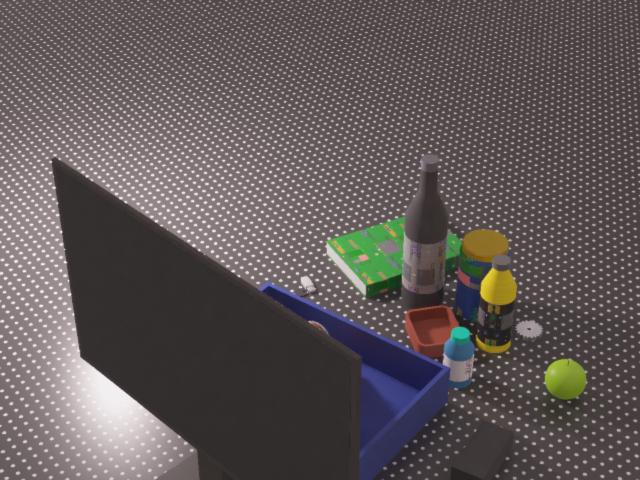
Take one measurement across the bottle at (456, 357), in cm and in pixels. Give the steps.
Real span ≈ 4.9 cm
Edges: (443, 357), (473, 357)
Apparent span = 473 − 443 = 30 px
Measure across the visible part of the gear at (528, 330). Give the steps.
Real span ≈ 4.7 cm
Edges: (515, 327), (541, 334)
Apparent span = √((541 − 515)² + (334 − 327)²) = 27 px
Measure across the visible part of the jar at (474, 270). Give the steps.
Real span ≈ 16.1 cm
Edges: (456, 309), (494, 231)
Apparent span = √((494 − 456)² + (309 − 231)²) = 87 px
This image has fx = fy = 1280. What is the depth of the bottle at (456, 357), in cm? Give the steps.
Depth = focal length × real span / apparent span = 1280 × 4.9 / 30 = 209.1 cm
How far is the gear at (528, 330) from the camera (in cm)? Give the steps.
Depth = focal length × real span / apparent span = 1280 × 4.7 / 27 = 222.8 cm
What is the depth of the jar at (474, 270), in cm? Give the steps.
Depth = focal length × real span / apparent span = 1280 × 16.1 / 87 = 236.9 cm
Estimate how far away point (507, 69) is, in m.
3.048
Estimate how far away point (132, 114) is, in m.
2.880
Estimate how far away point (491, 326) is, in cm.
218.7
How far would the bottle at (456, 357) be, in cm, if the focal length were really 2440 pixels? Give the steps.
Depth = focal length × real span / apparent span = 2440 × 4.9 / 30 = 398.5 cm
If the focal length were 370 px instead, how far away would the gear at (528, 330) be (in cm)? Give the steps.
Depth = focal length × real span / apparent span = 370 × 4.7 / 27 = 64.4 cm
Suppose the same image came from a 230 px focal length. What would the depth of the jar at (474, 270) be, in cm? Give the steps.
Depth = focal length × real span / apparent span = 230 × 16.1 / 87 = 42.6 cm
